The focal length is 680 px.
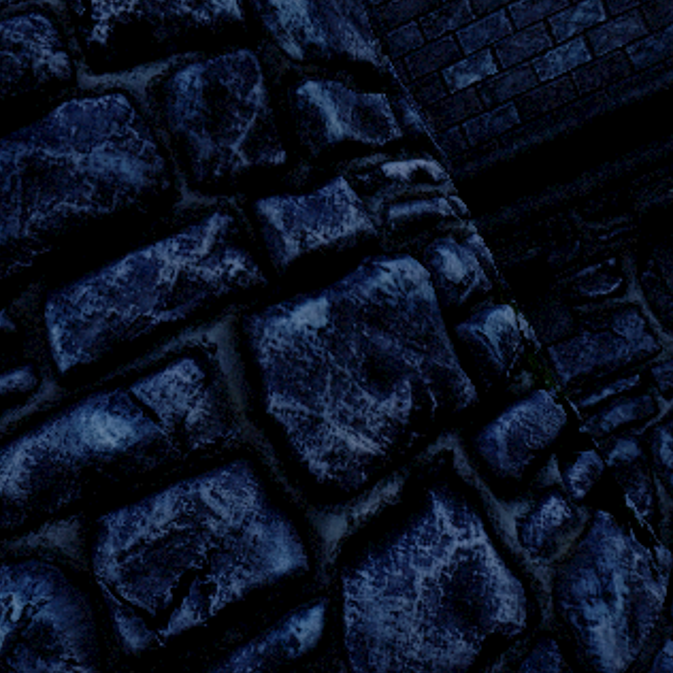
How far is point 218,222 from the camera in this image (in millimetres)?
2255

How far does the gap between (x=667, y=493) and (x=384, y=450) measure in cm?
346

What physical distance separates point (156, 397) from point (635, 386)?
368 centimetres

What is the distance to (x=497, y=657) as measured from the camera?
2.16 meters

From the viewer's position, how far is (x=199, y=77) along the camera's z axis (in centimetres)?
228

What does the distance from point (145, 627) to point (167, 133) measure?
1489mm

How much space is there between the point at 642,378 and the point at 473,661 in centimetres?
317

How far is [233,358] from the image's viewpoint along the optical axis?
86.5 inches

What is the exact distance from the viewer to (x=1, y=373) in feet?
7.55

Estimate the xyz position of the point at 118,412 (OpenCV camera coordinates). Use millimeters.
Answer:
(-621, 211, 2174)

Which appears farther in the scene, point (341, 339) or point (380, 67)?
point (380, 67)

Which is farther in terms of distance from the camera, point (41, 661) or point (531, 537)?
point (531, 537)

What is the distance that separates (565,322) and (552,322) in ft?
0.29

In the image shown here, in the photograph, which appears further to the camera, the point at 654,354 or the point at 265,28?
the point at 654,354

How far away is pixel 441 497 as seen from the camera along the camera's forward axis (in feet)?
7.35

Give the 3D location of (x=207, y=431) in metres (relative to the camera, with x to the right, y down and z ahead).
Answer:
(-0.36, 0.27, 2.15)

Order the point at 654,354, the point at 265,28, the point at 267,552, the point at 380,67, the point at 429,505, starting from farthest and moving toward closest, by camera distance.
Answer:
the point at 654,354 → the point at 380,67 → the point at 265,28 → the point at 429,505 → the point at 267,552

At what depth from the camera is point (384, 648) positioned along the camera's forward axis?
2048 millimetres

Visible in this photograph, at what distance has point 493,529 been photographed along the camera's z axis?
7.55 ft

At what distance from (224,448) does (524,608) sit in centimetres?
108

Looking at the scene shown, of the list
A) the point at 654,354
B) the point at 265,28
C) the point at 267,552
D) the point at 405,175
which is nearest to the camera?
the point at 267,552

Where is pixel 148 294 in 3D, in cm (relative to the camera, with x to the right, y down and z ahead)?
(-56, -14, 222)

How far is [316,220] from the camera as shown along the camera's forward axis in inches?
90.7
